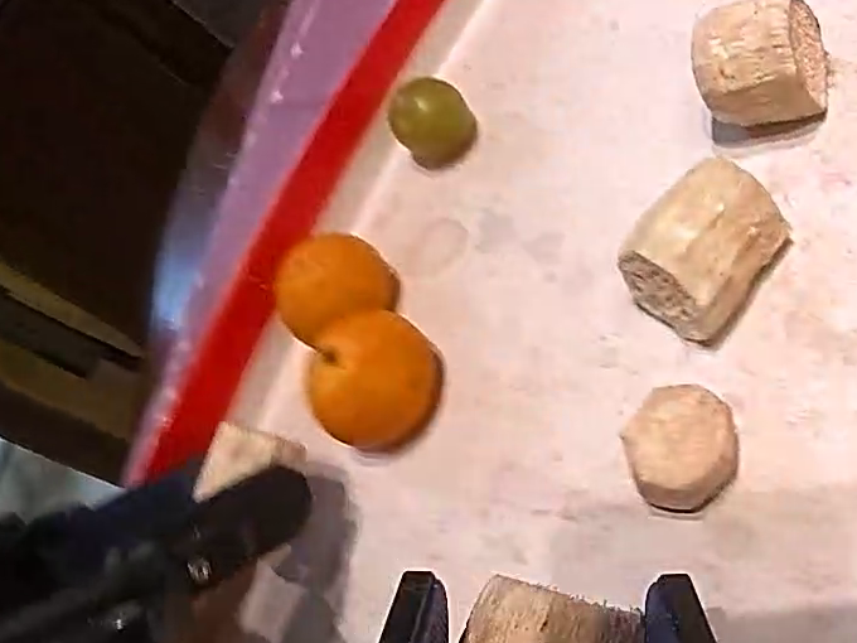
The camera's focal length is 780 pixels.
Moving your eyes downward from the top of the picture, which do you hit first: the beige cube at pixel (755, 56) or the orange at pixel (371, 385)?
The beige cube.
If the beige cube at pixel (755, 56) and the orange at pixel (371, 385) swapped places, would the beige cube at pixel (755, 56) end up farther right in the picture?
No.
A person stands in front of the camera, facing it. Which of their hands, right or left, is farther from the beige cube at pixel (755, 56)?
Right.
